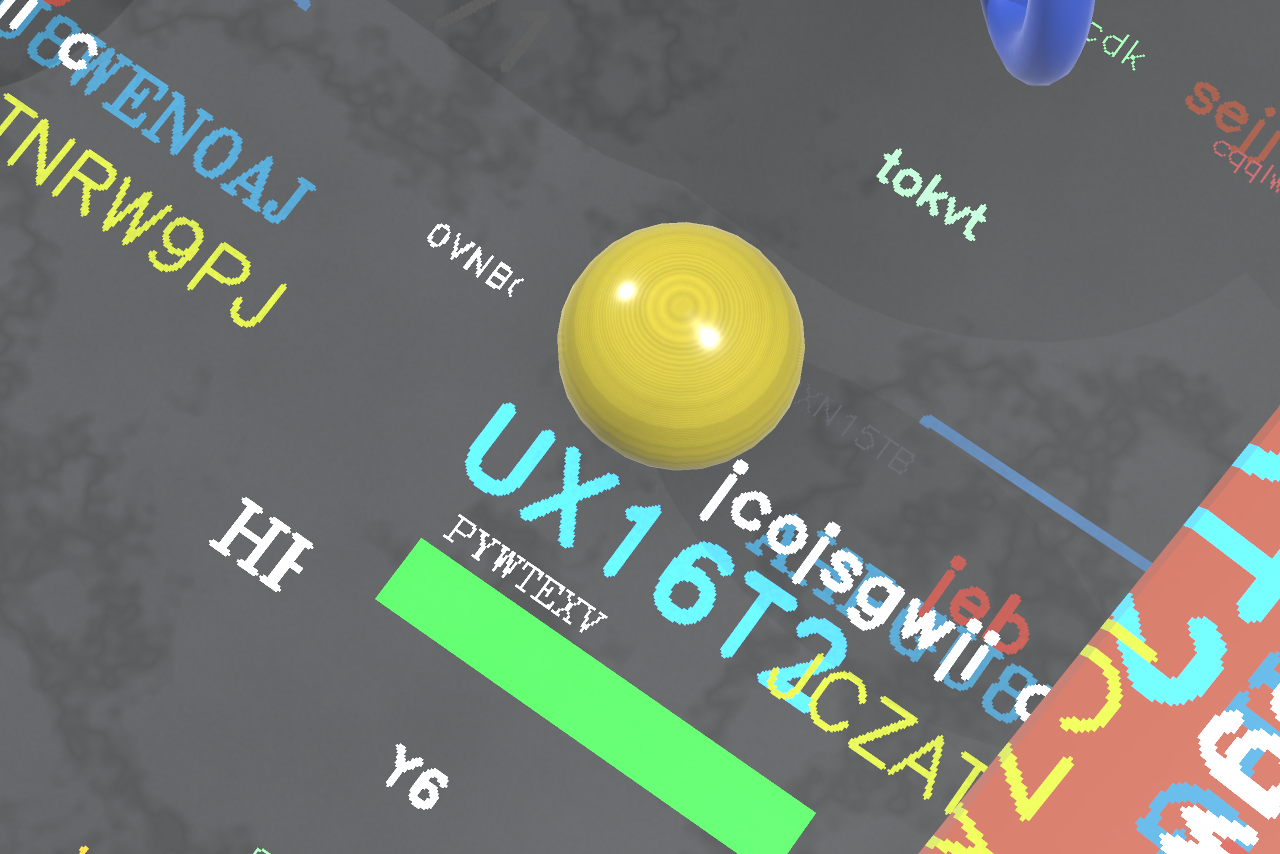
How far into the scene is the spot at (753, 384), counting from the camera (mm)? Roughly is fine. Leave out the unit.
569
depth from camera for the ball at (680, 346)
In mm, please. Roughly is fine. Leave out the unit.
564
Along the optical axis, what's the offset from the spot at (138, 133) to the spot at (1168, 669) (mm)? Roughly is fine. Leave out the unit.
-313
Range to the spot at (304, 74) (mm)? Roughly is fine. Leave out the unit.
619
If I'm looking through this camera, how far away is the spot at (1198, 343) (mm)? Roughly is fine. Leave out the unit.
605
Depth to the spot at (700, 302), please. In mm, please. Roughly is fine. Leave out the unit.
565
